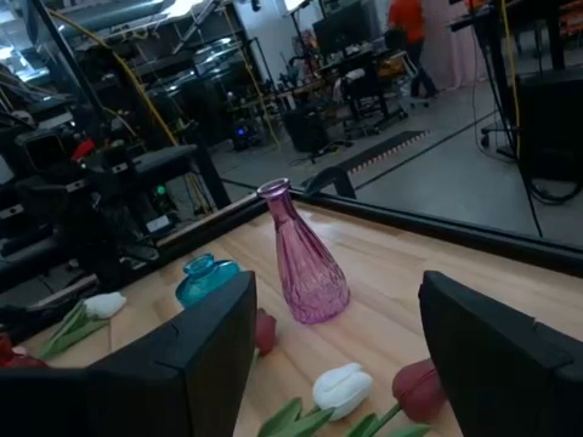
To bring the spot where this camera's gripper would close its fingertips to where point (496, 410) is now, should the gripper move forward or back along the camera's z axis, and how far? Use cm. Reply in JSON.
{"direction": "back", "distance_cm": 3.9}

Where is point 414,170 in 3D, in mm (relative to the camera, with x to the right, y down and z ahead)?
(969, -376, 3067)

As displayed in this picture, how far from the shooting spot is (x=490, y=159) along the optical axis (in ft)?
8.85

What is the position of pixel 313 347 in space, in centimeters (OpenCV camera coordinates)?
(2.1, 12.1, 36.9)

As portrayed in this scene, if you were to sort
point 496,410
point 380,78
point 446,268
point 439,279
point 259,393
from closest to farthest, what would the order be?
point 496,410 → point 439,279 → point 259,393 → point 446,268 → point 380,78

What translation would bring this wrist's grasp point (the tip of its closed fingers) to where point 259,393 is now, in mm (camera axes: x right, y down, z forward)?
(-42, 133, 233)

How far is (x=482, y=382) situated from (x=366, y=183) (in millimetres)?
3231

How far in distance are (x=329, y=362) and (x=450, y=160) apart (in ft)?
9.62

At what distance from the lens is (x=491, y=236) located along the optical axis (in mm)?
397

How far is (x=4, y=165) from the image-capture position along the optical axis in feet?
1.86

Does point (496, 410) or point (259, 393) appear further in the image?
point (259, 393)

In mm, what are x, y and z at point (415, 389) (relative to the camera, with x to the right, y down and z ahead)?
(81, 111, 254)

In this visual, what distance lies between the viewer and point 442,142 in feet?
11.23

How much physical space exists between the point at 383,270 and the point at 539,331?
1.252ft

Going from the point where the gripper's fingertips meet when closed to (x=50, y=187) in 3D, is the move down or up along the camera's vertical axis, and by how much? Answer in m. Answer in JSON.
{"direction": "up", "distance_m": 0.059}

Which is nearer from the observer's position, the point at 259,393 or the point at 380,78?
the point at 259,393

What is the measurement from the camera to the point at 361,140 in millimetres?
4623

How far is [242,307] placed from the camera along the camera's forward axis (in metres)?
0.09

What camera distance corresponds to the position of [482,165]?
265.6 centimetres

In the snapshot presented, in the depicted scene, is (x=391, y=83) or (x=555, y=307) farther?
(x=391, y=83)

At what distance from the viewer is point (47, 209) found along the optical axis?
51.5cm

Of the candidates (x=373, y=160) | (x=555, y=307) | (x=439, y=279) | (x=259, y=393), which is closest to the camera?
(x=439, y=279)

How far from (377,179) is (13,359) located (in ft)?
9.98

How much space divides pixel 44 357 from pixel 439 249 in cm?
56.1

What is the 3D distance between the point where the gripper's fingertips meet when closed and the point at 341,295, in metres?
0.29

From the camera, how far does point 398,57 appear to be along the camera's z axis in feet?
15.80

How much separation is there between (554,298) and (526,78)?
2.22 meters
